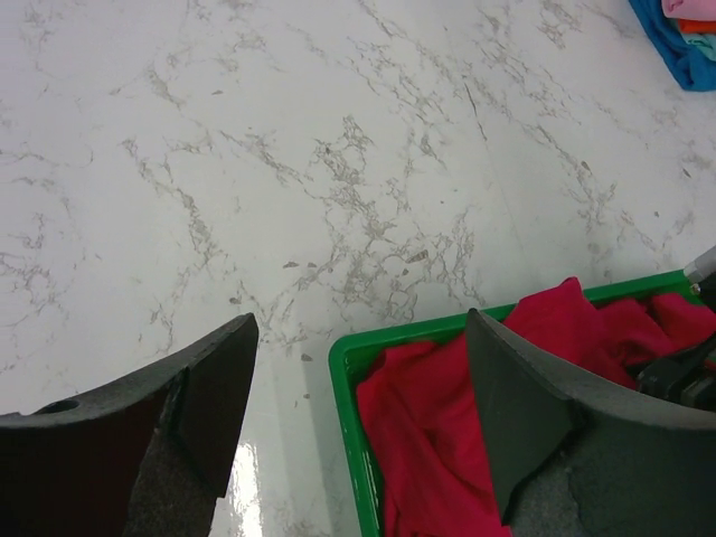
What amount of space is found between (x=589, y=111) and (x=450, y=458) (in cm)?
45.4

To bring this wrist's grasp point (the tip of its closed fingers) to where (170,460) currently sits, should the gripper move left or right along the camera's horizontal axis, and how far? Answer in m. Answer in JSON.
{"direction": "left", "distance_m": 0.036}

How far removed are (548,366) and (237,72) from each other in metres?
0.520

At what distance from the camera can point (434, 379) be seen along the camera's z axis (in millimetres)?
359

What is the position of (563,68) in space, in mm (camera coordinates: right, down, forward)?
(258, -262, 564)

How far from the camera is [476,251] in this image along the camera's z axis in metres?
0.453

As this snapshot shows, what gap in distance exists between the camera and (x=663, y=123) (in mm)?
546

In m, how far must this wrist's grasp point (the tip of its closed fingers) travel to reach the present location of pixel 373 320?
0.268

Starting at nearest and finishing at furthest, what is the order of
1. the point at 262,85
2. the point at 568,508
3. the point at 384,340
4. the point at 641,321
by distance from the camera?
the point at 568,508, the point at 384,340, the point at 641,321, the point at 262,85

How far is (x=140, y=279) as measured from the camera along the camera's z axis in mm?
409

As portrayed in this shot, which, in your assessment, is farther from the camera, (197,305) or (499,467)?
(197,305)

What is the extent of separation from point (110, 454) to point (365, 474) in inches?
10.93

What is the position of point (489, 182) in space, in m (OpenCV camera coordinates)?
(0.139, -0.097, 0.486)

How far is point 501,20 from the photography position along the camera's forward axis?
23.08 inches

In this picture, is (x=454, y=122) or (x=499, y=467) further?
(x=454, y=122)

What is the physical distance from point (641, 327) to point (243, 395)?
0.358m

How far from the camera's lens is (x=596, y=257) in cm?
46.5

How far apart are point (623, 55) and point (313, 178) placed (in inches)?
18.22

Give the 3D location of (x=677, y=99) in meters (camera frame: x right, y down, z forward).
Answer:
(0.407, -0.223, 0.564)

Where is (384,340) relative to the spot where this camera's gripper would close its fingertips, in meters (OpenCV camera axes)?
(0.017, 0.037, 0.196)

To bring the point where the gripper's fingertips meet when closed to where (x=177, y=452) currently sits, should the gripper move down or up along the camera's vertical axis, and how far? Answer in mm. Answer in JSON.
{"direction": "down", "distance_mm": 18}

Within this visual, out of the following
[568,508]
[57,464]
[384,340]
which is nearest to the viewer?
[57,464]

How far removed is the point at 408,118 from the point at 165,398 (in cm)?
48.0

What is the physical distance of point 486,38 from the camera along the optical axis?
57.0cm

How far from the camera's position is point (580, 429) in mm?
71

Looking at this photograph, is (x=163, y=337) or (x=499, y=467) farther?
(x=163, y=337)

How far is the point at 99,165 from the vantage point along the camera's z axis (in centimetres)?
44.8
